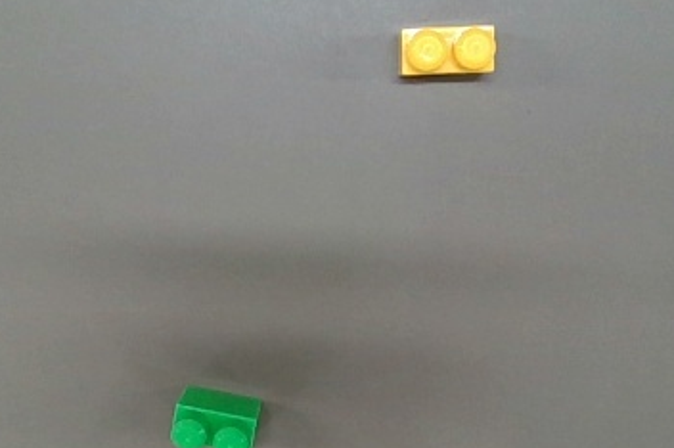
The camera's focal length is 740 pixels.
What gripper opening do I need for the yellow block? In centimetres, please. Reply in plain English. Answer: Maybe 3.2 cm.
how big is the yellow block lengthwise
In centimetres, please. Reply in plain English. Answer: I'd put the yellow block at 6.1 cm.
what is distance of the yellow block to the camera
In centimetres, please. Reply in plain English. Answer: The camera is 48.9 cm from the yellow block.
